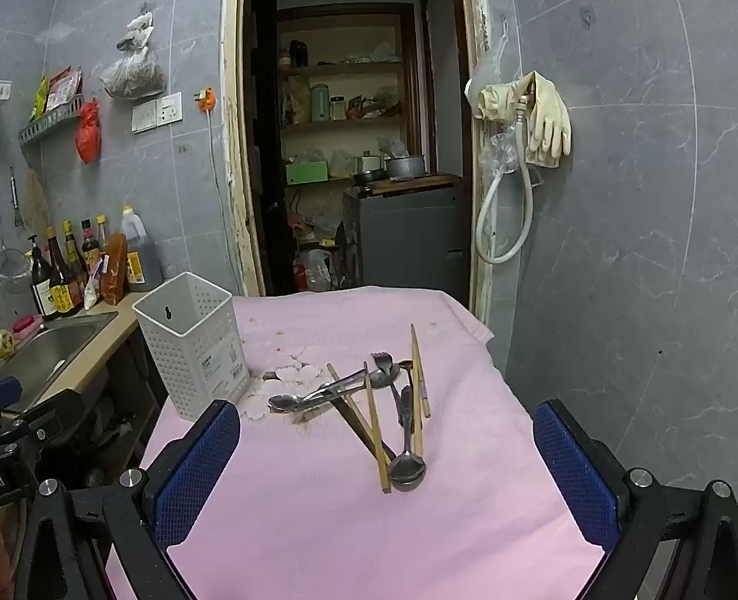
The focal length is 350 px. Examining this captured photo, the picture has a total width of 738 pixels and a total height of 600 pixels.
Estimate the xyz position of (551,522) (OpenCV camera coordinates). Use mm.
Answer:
(164, 203, 234)

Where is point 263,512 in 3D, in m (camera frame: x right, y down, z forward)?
(-0.106, 0.207, 0.281)

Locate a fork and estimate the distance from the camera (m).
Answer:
(382, 362), 0.495 m

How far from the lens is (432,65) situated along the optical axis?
5.326 feet

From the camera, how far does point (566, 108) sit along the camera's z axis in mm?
637

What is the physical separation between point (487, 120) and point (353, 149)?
54.97 inches

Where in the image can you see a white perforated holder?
[192, 344]

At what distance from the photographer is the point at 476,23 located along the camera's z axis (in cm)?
73.7

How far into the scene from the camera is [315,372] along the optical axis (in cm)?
49.3

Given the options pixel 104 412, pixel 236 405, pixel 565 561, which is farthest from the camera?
pixel 104 412

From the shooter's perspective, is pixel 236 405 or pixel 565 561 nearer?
pixel 565 561

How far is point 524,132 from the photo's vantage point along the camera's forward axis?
71.9 cm

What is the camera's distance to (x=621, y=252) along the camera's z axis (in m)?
0.564

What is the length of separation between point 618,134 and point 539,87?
0.225 meters

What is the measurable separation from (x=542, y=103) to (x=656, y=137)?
296 millimetres

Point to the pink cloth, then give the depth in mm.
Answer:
[358, 531], 261 mm

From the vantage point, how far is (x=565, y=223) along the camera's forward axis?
0.751 metres

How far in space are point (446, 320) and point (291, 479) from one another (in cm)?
39.6

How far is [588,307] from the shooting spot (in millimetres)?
697

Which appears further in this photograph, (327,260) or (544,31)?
(327,260)
